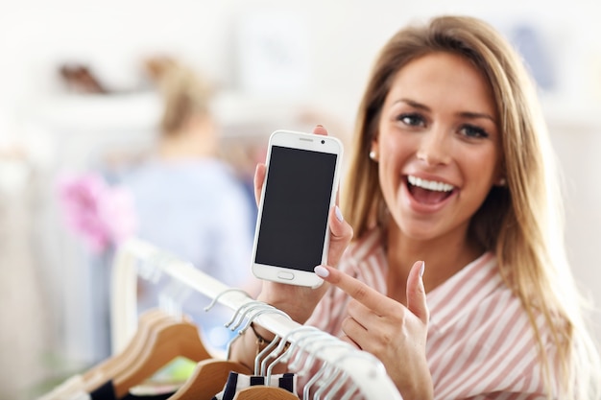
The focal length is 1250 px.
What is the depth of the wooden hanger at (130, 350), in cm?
145.7
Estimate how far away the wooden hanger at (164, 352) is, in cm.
143.2
